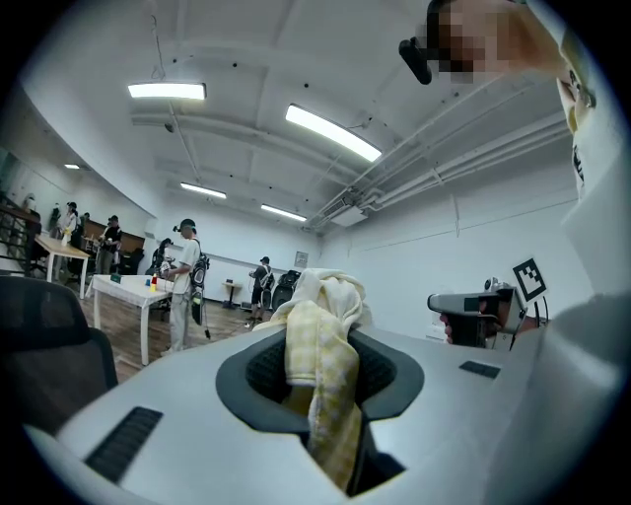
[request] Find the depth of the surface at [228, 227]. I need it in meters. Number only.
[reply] 4.987
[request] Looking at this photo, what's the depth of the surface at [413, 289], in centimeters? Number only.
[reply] 234.2
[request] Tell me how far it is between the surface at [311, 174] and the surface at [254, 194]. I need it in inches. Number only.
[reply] 85.0
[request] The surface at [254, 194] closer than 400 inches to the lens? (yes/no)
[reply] yes
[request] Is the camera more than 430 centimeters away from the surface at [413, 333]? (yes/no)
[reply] no
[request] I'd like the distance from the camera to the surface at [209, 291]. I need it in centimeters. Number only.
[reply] 451.6
